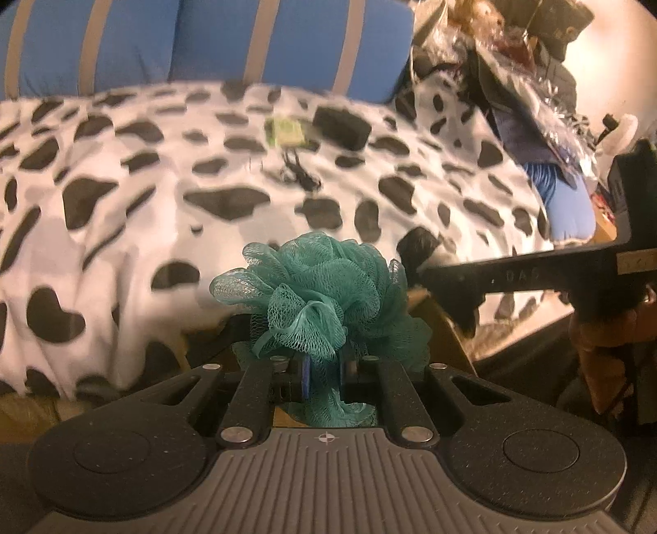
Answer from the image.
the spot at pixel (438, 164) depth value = 60.6 cm.
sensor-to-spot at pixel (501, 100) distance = 60.1 cm.
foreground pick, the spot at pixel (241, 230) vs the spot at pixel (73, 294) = The spot at pixel (73, 294).
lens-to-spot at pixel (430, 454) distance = 5.2 cm.
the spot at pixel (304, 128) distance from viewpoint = 54.1 cm.
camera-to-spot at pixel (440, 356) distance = 31.4 cm.
